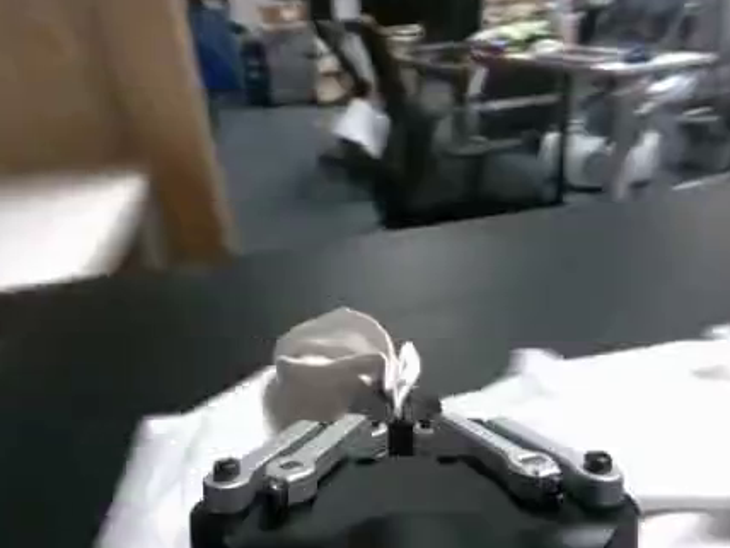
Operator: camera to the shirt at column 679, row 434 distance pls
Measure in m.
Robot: About 0.310m from the camera.
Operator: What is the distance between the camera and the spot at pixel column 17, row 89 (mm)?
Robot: It's 1230mm away.
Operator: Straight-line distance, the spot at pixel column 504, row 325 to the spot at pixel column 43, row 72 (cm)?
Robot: ~123.2cm
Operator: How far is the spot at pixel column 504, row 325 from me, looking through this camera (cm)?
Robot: The camera is 46.1cm from the spot at pixel column 504, row 325.
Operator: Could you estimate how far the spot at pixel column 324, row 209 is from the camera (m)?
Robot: Approximately 3.334m.
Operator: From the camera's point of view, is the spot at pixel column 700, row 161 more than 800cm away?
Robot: no
